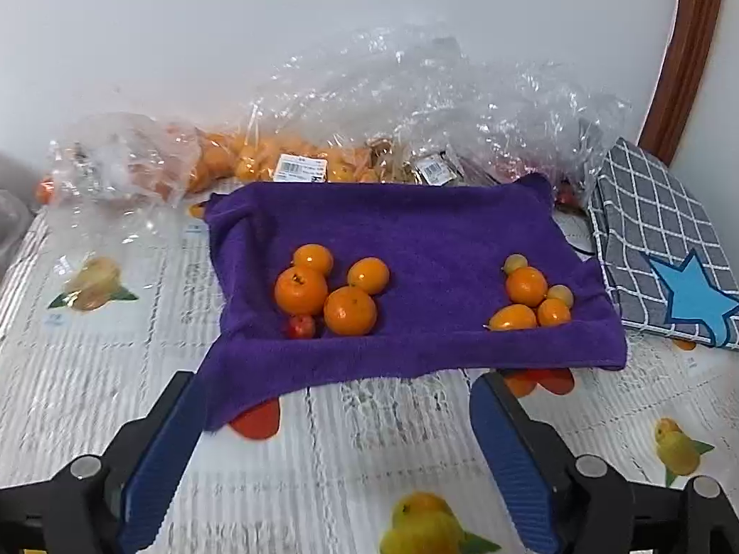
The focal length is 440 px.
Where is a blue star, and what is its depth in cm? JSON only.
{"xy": [694, 302], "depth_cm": 38.0}
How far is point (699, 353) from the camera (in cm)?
35.1
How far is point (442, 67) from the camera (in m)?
0.509
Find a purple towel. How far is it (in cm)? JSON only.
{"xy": [445, 244], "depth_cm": 44.7}
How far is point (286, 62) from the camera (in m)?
0.480
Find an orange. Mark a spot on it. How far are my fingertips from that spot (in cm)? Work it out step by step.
Where the fingertips would meet: pixel (337, 377), depth ≈ 13.1 cm
Orange: pixel (351, 311), depth ≈ 32.9 cm
Forward = object depth − fingertip depth = 32.9 − 13.1 = 19.8 cm
Right of the fingertips ≈ 1.0 cm
Down from the fingertips ≈ 0.2 cm
Straight-line distance = √(forward² + right² + down²) = √(19.8² + 1.0² + 0.2²) = 19.8 cm
